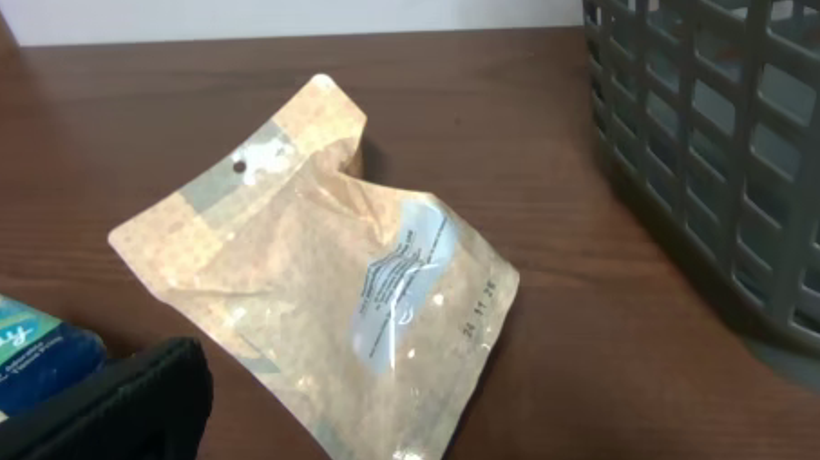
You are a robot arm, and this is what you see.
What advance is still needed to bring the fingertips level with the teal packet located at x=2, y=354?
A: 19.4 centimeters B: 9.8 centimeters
B
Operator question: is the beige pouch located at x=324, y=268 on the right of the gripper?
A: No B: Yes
A
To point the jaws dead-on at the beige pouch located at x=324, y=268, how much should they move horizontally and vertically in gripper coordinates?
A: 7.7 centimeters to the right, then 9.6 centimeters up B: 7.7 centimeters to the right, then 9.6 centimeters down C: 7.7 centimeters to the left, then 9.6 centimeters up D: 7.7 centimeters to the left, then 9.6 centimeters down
D
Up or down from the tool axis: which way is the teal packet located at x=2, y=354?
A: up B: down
B
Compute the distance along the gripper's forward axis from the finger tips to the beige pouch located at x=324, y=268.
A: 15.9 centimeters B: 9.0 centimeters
A
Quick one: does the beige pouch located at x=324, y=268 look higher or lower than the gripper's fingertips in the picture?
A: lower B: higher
B
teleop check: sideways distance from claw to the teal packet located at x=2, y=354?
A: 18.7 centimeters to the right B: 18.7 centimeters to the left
B
